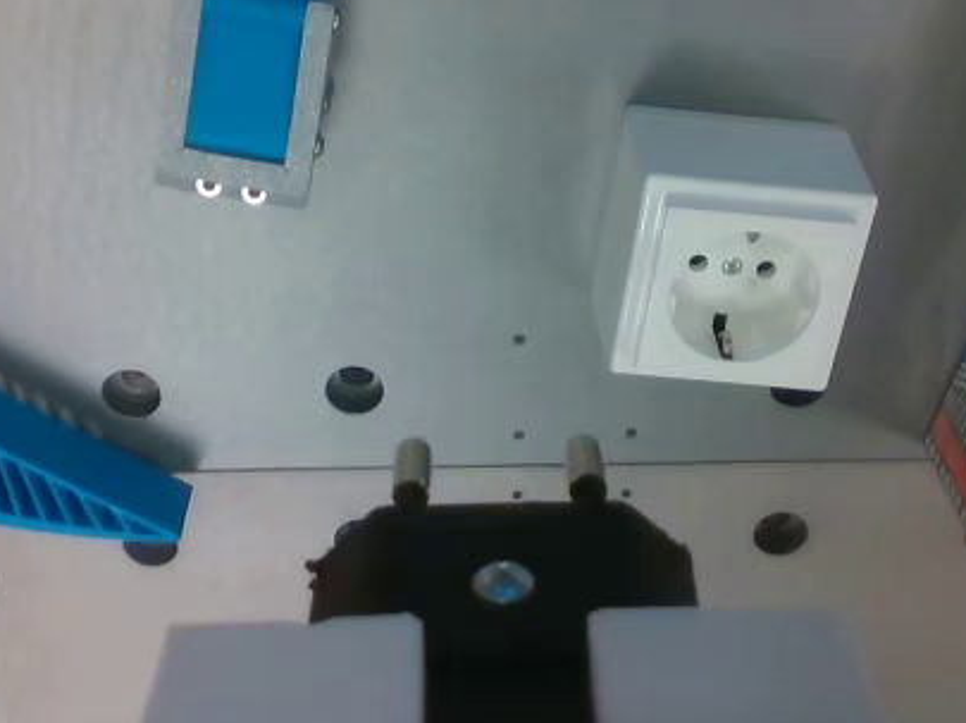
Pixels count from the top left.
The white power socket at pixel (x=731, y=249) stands 5.2 centimetres high.
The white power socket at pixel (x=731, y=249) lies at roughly 39.3 centimetres from the camera.
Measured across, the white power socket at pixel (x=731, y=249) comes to 7.2 centimetres.
